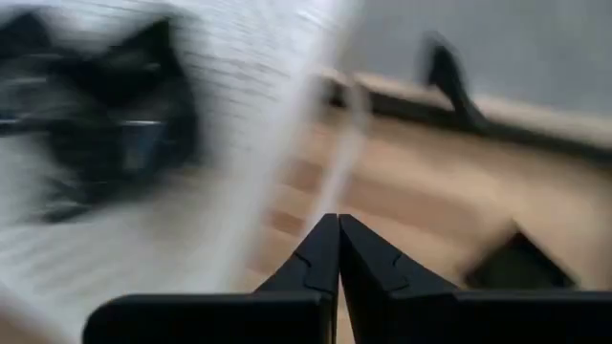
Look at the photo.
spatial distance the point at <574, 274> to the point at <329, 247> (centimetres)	27.3
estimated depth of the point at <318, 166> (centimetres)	32.2
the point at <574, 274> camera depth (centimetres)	24.4
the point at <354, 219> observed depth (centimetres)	9.8
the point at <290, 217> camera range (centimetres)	31.0
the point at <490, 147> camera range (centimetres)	29.1
